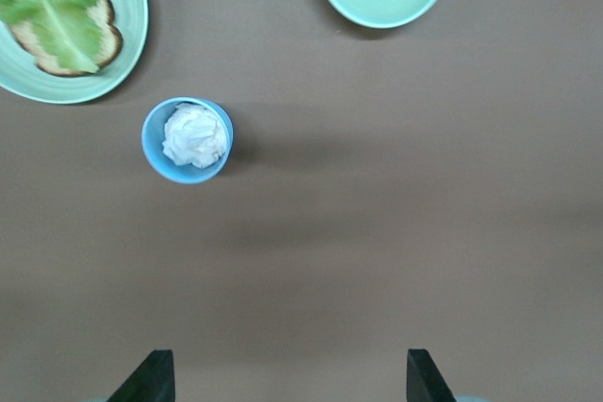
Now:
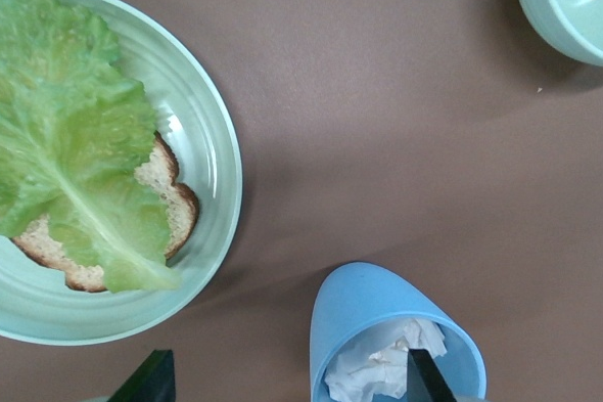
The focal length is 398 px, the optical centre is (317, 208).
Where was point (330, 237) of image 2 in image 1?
[198, 86]
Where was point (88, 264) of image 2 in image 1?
[49, 53]
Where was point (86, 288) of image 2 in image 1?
[46, 71]
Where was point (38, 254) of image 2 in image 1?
[22, 42]
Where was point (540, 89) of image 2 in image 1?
[339, 31]
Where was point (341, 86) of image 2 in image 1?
out of view
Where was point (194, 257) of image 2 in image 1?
[114, 72]
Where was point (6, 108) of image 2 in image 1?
out of view
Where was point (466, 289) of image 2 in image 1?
[275, 142]
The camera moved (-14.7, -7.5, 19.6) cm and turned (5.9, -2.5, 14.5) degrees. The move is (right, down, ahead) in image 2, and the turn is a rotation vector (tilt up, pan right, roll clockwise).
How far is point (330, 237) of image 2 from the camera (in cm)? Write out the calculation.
Match in image 1: (198, 86)
Lens distortion: small
Corrected for the turn = (198, 86) rotated by (-5.9, 2.5, -14.5) degrees = (198, 160)
Parallax in x = 198 − 330 = -132 px
Pixels from centre = 198 − 317 = -119 px
Depth = (focal length × move right − pixels from centre × move ahead) / parallax = (398 × (-14.7) − (-119) × 19.6) / (-132) = (-5850.6 − (-2332.4)) / (-132) = -3518.2 / (-132) = 26.7 cm
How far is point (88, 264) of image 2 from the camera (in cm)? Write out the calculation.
Match in image 1: (49, 53)
Lens distortion: small
Corrected for the turn = (49, 53) rotated by (-5.9, 2.5, -14.5) degrees = (56, 167)
Parallax in y = 167 − 264 = -97 px
Pixels from centre = 167 − 208 = -41 px
Depth = (focal length × move down − pixels from centre × move ahead) / parallax = (398 × (-7.5) − (-41) × 19.6) / (-97) = (-2985 − (-803.6)) / (-97) = -2181.4 / (-97) = 22.5 cm
